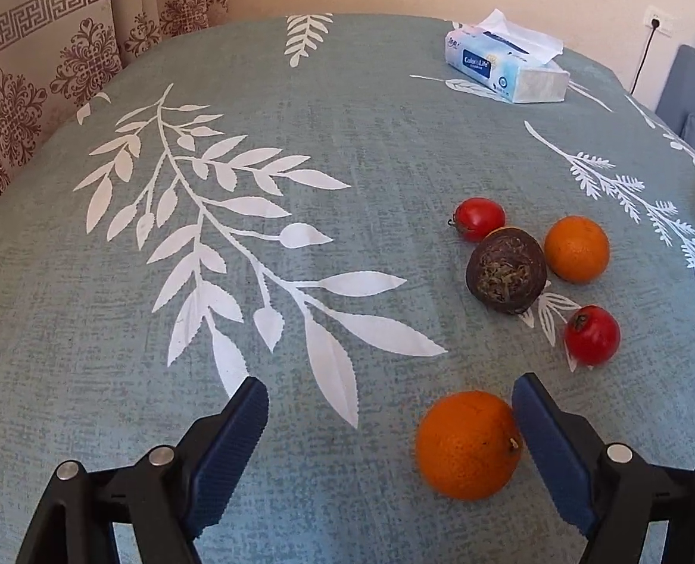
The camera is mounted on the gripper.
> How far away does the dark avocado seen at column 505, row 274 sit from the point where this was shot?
~15.2 centimetres
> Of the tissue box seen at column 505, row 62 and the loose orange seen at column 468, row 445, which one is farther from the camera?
the tissue box
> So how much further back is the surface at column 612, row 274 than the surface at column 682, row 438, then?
~7.0 centimetres
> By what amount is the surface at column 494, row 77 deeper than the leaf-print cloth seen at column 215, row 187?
~9.2 centimetres
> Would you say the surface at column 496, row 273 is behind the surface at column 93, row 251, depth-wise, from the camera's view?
no
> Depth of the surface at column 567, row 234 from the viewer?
~16.7 centimetres
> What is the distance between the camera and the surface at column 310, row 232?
~19.8 centimetres
